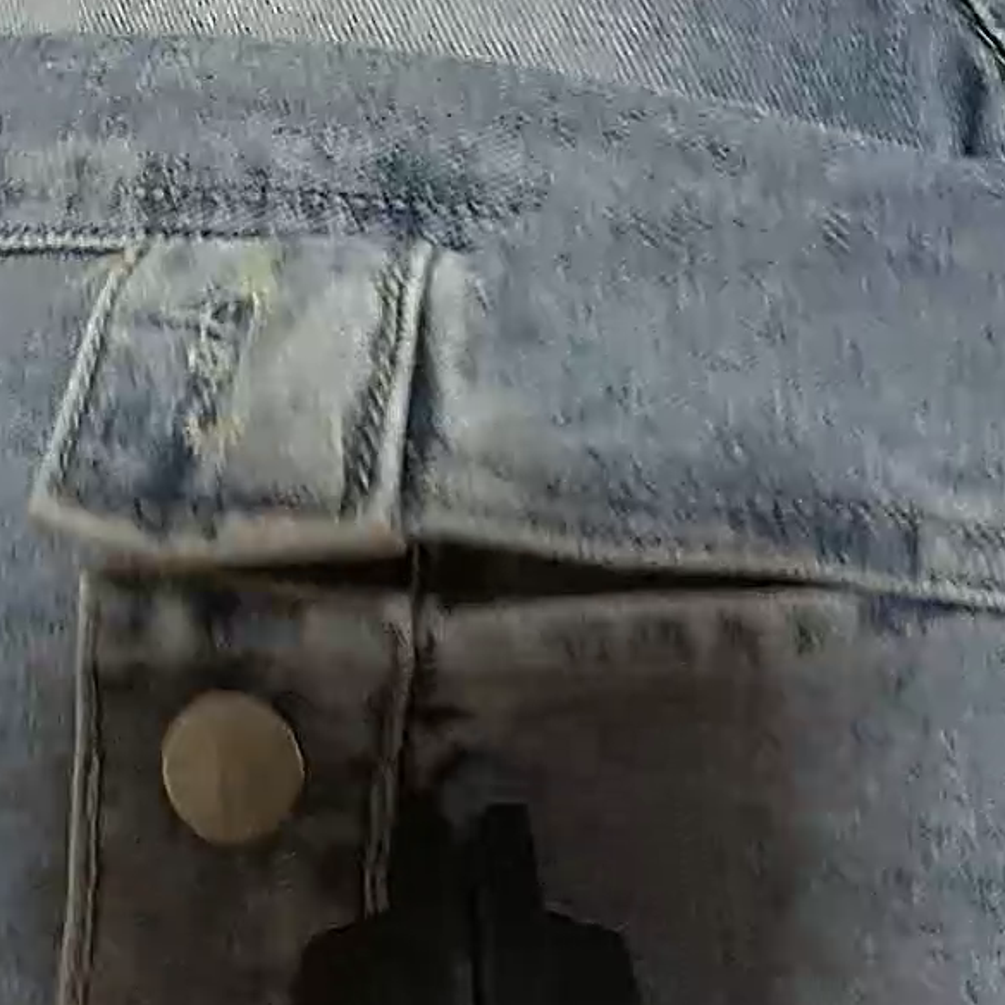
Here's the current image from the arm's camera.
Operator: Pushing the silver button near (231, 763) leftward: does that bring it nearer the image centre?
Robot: no
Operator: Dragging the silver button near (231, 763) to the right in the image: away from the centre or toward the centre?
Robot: toward the centre
